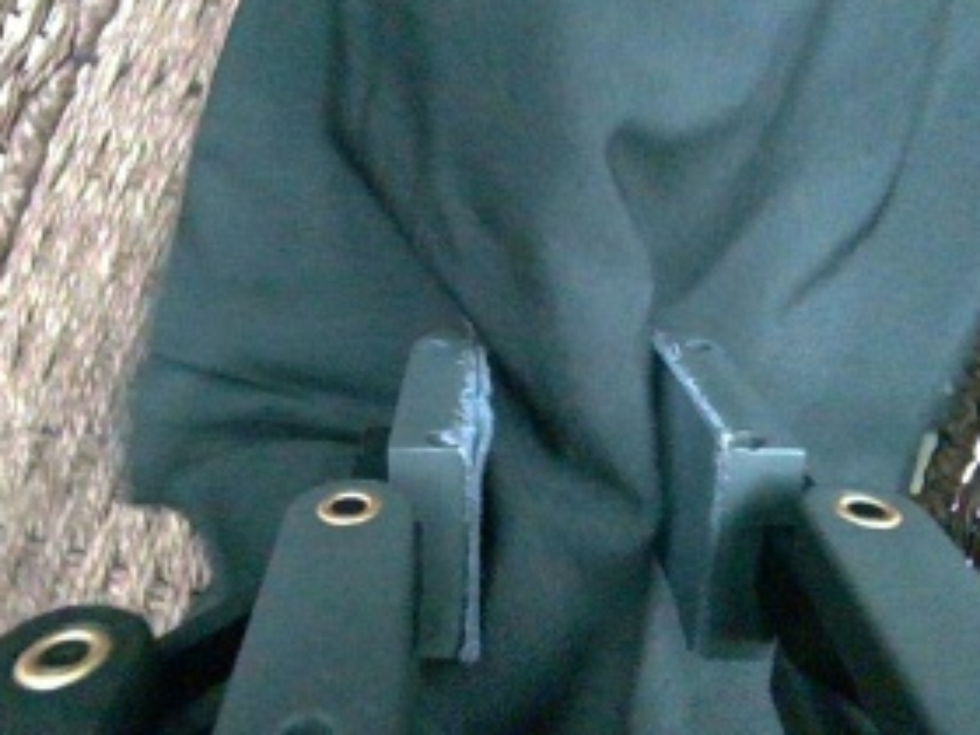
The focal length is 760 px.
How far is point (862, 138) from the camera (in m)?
0.136
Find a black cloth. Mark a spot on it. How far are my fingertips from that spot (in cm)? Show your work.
Where the fingertips would meet: at (562, 379), depth ≈ 11.2 cm
Black cloth: at (824, 68), depth ≈ 13.1 cm
Ahead = object depth − fingertip depth = 13.1 − 11.2 = 1.9 cm
Right of the fingertips ≈ 4.8 cm
Down from the fingertips ≈ -5.3 cm
Straight-line distance = √(ahead² + right² + down²) = √(1.9² + 4.8² + (-5.3)²) = 7.4 cm
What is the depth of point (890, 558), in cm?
6.2
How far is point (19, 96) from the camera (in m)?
0.190
